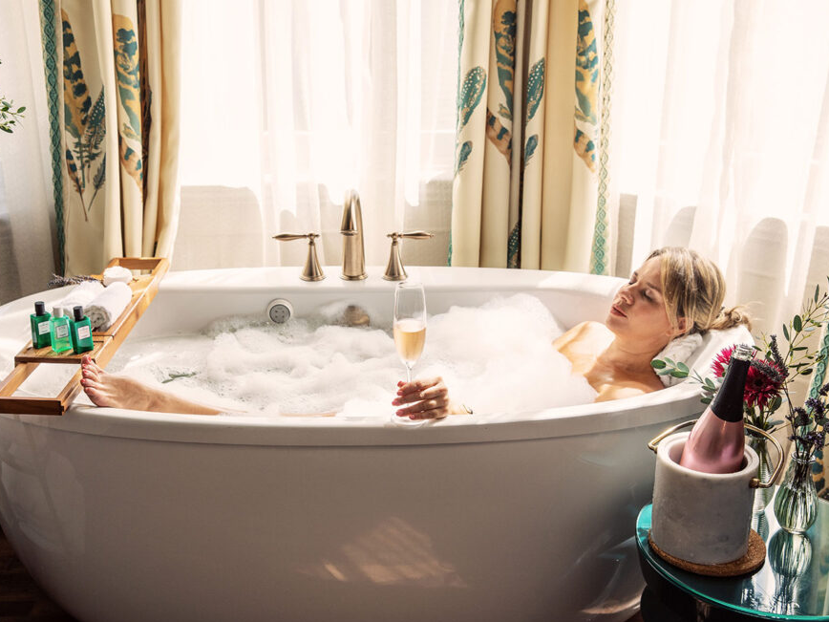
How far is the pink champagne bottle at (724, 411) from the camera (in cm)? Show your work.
Endpoints: (736, 347), (724, 474)
Actual span: about 20.2 cm
Span in the image = sqrt((736 - 724)^2 + (474 - 347)^2) = 128 px
Focal length: about 820 px
Depth = focal length * actual span / span in the image = 820 * 20.2 / 128 = 129.4 cm
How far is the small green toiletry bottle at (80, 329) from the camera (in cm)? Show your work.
Endpoints: (79, 305), (83, 353)
Actual span: about 9.5 cm
Span in the image = sqrt((83 - 79)^2 + (353 - 305)^2) = 48 px
Depth = focal length * actual span / span in the image = 820 * 9.5 / 48 = 162.3 cm
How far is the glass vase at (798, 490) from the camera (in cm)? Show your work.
Endpoints: (795, 455), (795, 534)
Actual span: about 13.1 cm
Span in the image = 534 - 455 = 79 px
Depth = focal length * actual span / span in the image = 820 * 13.1 / 79 = 136.0 cm
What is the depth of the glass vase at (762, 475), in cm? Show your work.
Endpoints: (751, 433), (758, 515)
Actual span: about 14.3 cm
Span in the image = sqrt((758 - 751)^2 + (515 - 433)^2) = 82 px
Depth = focal length * actual span / span in the image = 820 * 14.3 / 82 = 143.0 cm
